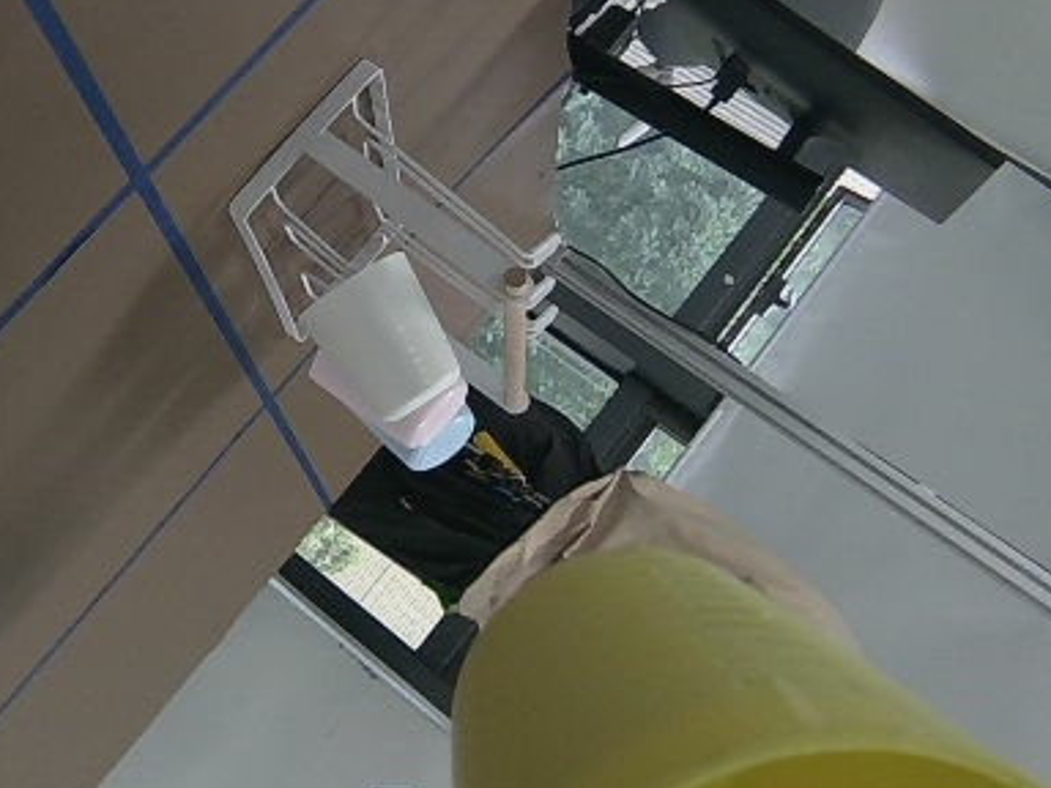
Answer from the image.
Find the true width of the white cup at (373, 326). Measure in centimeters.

6.6 cm

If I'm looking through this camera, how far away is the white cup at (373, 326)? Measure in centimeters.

73.3 cm

